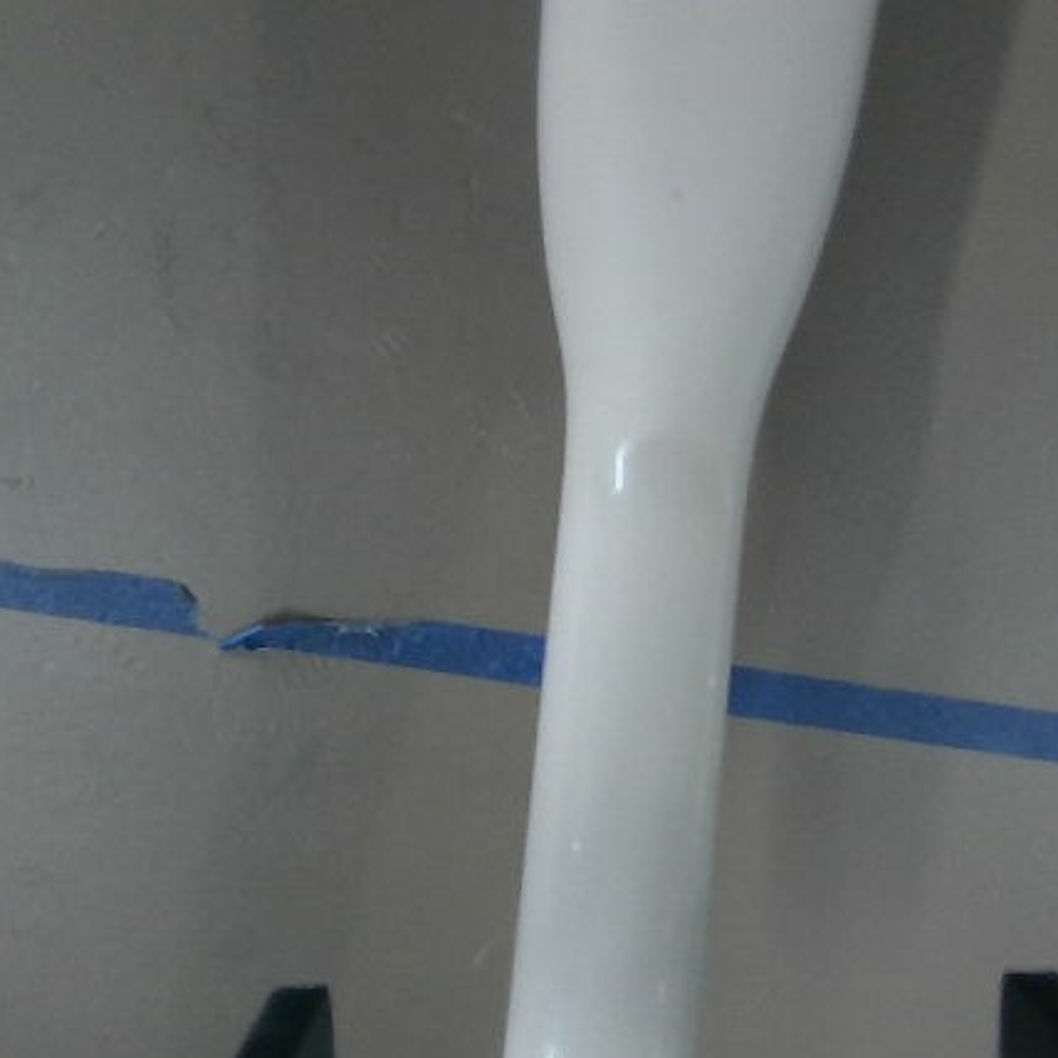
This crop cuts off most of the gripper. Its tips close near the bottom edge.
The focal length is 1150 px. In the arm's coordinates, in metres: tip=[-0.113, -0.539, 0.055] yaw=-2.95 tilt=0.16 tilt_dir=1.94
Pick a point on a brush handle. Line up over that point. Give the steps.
Brush handle: at (698, 117)
Where the gripper would land: (659, 1010)
Offset right in the picture ≈ 0.005 m
Offset up in the picture ≈ 0.116 m
Picture right, in the arm's axes = (cos(yaw), sin(yaw)) = (cos(-2.95), sin(-2.95)) = (-0.982, -0.190)
Picture up, in the arm's axes = (-sin(yaw), cos(yaw)) = (0.190, -0.982)
Move = offset right × picture right + offset up × picture up = 0.005 × (-0.982, -0.190) + 0.116 × (0.190, -0.982) = (0.017, -0.115) m
New position = tip + move = (-0.113, -0.539) + (0.017, -0.115) = (-0.096, -0.654) m
Distance to move = √(0.017² + (-0.115)²) = 0.116 m
Lined up before the move (within 0.02 m)? 0.116 ≥ 0.02, so no
